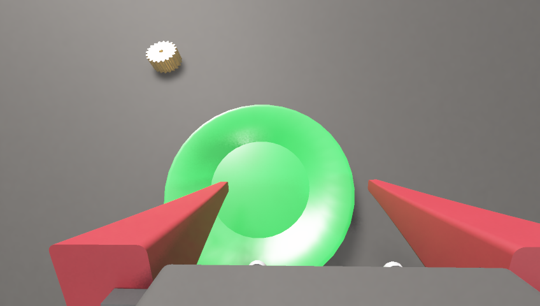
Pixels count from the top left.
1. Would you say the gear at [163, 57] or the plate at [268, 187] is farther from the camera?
The gear.
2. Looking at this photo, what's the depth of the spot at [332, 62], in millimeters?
266 mm.
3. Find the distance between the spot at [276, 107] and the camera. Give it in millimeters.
215 mm.
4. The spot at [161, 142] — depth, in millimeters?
222 mm.
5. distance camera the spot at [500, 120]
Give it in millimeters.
223 mm.
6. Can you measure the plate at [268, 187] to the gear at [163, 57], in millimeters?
206 mm.
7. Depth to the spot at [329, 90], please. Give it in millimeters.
247 mm.
